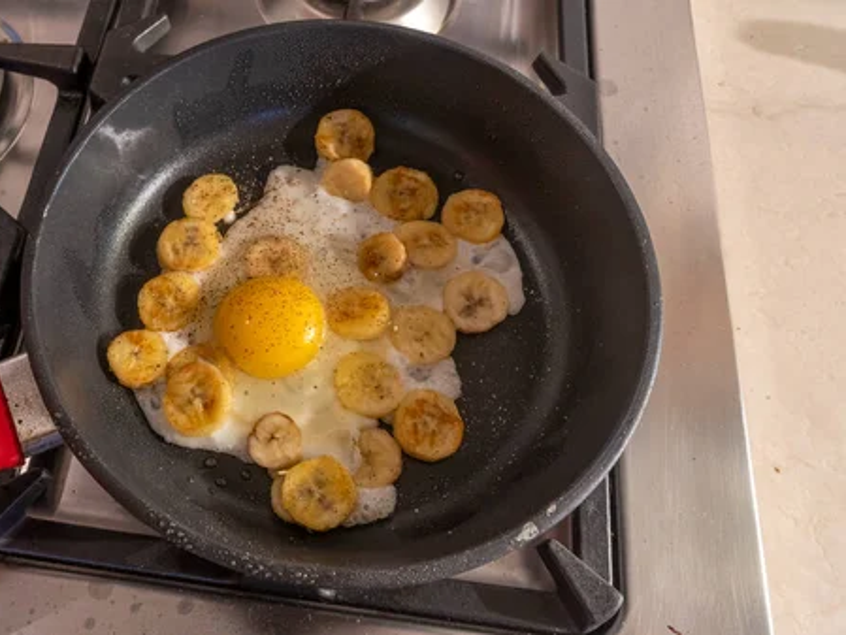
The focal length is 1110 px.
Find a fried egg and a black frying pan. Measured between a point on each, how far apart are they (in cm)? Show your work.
Fried egg: at (298, 325), depth ≈ 46.3 cm
Black frying pan: at (505, 372), depth ≈ 47.8 cm
Gap in the image plane ≈ 9.1 cm
Depth gap = 47.8 - 46.3 = 1.5 cm
Straight-line distance = √(gap in the image plane² + depth gap²) = √(9.1² + 1.5²) = 9.2 cm
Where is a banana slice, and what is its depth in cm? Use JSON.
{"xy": [428, 426], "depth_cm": 45.1}
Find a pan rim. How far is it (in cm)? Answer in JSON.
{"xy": [360, 569], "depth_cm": 38.1}
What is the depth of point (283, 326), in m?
0.458
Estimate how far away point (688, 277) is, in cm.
47.2
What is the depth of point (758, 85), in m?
0.549
